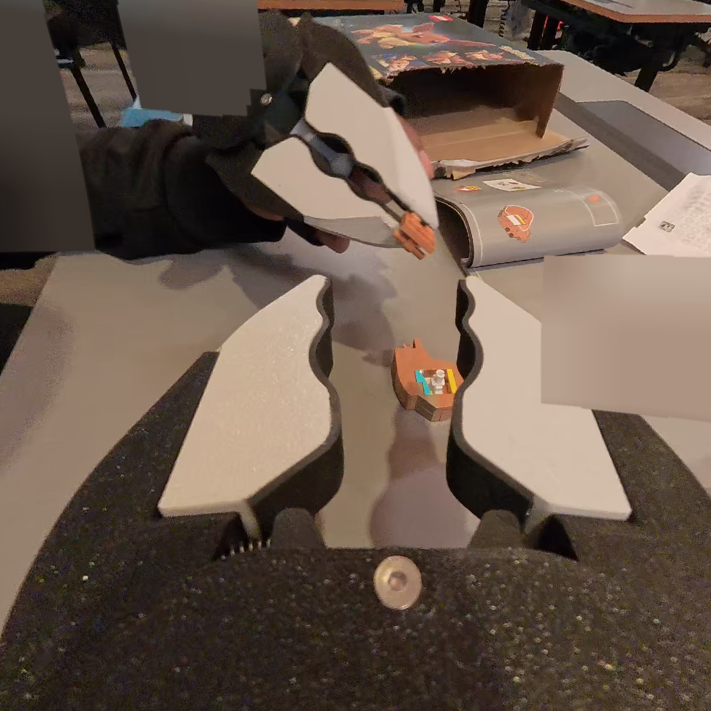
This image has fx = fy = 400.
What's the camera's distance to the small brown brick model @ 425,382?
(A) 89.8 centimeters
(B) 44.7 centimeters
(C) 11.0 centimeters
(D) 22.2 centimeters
(D) 22.2 centimeters
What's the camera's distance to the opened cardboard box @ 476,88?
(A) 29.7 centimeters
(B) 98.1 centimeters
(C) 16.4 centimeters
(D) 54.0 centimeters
(D) 54.0 centimeters
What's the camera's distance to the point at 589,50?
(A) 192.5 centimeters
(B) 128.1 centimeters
(A) 192.5 centimeters
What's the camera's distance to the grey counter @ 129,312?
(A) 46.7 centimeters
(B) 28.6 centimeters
(B) 28.6 centimeters
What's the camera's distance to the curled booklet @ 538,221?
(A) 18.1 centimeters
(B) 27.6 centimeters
(B) 27.6 centimeters
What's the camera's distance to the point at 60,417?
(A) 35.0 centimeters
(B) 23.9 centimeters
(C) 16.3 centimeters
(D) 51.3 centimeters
(B) 23.9 centimeters
